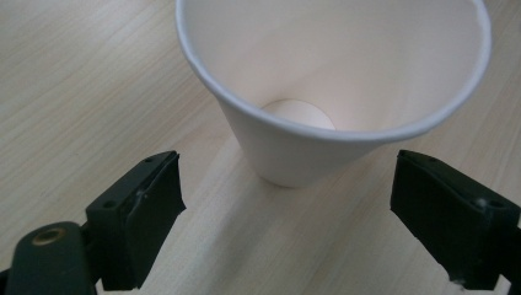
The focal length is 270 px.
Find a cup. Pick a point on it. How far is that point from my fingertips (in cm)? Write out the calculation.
Where the fingertips would meet: pixel (283, 165), depth ≈ 11.4 cm
Cup: pixel (332, 92), depth ≈ 16.1 cm
Forward = object depth - fingertip depth = 16.1 - 11.4 = 4.7 cm
Right of the fingertips ≈ 3.4 cm
Down from the fingertips ≈ -4.1 cm
Straight-line distance = √(forward² + right² + down²) = √(4.7² + 3.4² + (-4.1)²) = 7.1 cm
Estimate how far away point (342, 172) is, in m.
0.172
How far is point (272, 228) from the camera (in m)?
0.160
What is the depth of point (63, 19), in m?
0.215
